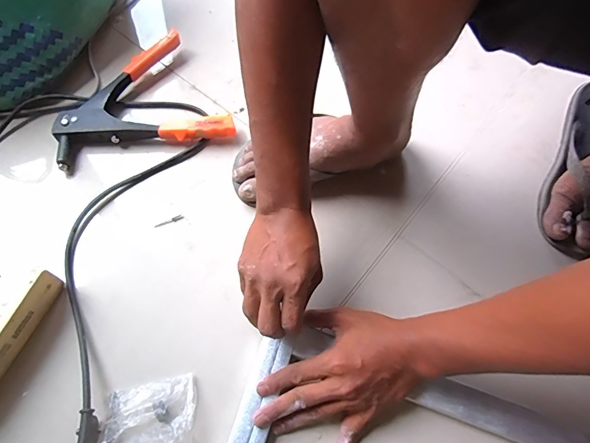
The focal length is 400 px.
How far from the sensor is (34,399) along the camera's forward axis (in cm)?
39.7

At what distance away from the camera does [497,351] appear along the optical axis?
33.1 cm

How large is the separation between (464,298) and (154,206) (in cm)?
39.8

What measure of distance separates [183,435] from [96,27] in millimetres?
601

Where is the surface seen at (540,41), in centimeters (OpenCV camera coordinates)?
(23.7, -17.5, 41.4)

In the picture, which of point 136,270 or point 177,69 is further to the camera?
point 177,69

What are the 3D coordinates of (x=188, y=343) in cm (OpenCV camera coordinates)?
(-12.0, 13.7, 43.9)

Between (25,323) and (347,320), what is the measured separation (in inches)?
13.59

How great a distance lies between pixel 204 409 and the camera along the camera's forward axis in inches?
16.44

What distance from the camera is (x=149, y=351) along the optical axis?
42.6cm

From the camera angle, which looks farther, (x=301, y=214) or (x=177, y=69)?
(x=177, y=69)

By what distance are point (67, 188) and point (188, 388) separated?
60.8 centimetres

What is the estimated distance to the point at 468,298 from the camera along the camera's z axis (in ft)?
1.632

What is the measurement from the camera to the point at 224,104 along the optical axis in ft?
1.950

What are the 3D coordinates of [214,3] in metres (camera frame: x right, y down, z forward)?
(-0.141, -0.379, 0.686)

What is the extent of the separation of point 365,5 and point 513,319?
9.85 inches

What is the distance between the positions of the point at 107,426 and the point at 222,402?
4.59 inches

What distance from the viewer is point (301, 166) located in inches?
15.42

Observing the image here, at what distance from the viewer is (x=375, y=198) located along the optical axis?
554 millimetres

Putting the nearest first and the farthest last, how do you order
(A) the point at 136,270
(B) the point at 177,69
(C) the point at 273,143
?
1. (C) the point at 273,143
2. (A) the point at 136,270
3. (B) the point at 177,69

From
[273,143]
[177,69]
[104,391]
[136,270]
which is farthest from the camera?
[177,69]

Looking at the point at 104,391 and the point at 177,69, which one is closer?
the point at 104,391

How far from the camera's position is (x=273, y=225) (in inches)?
15.90
